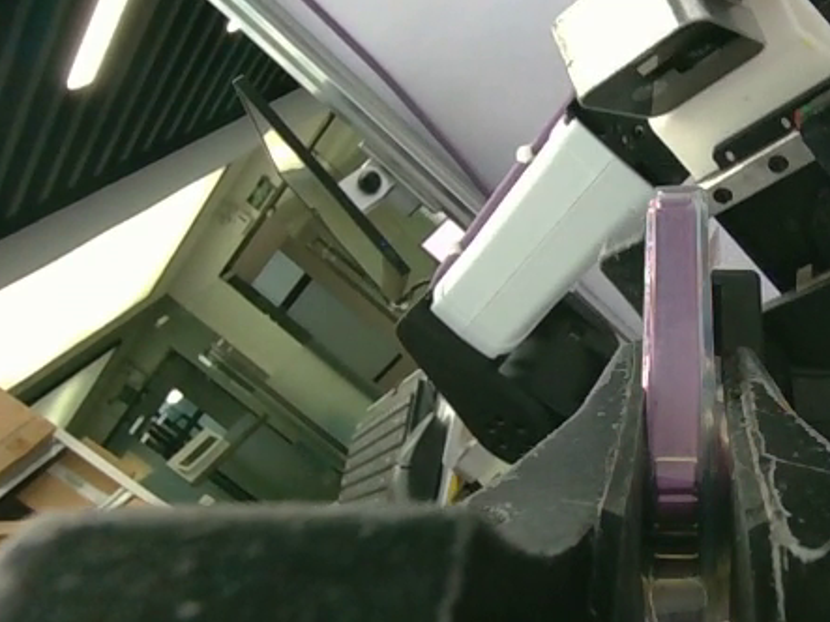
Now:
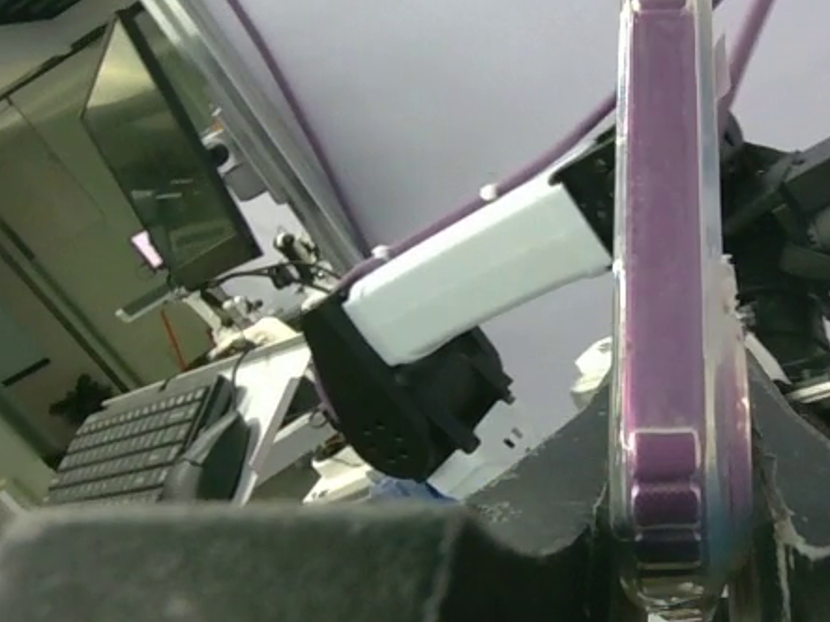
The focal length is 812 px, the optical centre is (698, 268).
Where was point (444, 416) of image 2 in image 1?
[561, 401]
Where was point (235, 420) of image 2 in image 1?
[429, 422]
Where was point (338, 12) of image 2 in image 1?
[430, 18]
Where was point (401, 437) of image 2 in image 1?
[523, 428]
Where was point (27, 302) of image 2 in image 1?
[364, 313]
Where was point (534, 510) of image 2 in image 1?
on the gripper
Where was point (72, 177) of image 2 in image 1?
hidden
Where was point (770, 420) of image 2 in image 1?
on the gripper
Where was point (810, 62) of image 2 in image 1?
out of view
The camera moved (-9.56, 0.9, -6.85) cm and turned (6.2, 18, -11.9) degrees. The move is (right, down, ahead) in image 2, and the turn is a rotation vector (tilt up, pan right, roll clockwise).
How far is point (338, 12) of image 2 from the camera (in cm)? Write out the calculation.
In image 1: (430, 18)
Lens distortion: small
With the camera's turn undone = (430, 18) rotated by (-6.2, -18, 11.9) degrees = (181, -4)
Shift in x = 181 − 338 = -157 px
Pixels from centre = 181 − 698 = -517 px
Depth = (focal length × move right − pixels from centre × move ahead) ÷ shift = (812 × (-9.56) − (-517) × (-6.85)) ÷ (-157) = (-7762.72 − 3541.45) ÷ (-157) = -11304.17 ÷ (-157) = 72.0 cm
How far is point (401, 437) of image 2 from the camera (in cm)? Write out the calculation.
In image 1: (523, 428)
Lens distortion: small
With the camera's turn undone = (523, 428) rotated by (-6.2, -18, 11.9) degrees = (171, 475)
Shift in x = 171 − 401 = -230 px
Pixels from centre = 171 − 698 = -527 px
Depth = (focal length × move right − pixels from centre × move ahead) ÷ shift = (812 × (-9.56) − (-527) × (-6.85)) ÷ (-230) = (-7762.72 − 3609.95) ÷ (-230) = -11372.67 ÷ (-230) = 49.4 cm
